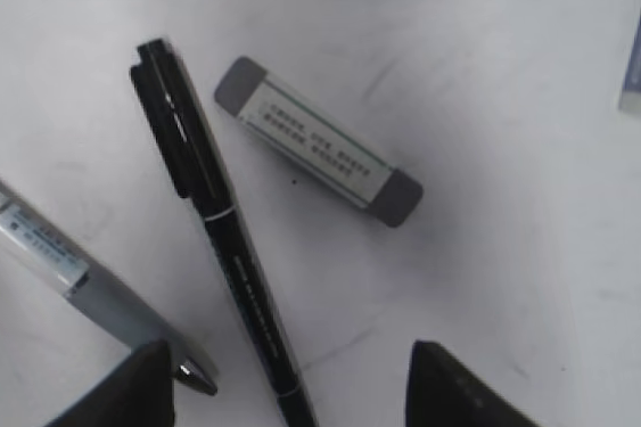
The physical width of the grey-ended eraser comes out to 0.015 meters.
The estimated length of the grey-ended eraser is 0.066 meters.
The segment joining the black pen @ x=224, y=236 and the silver-grey pen @ x=49, y=264 has a length of 0.052 meters.
As far as I can tell, the grey-ended eraser is 0.157 meters from the camera.
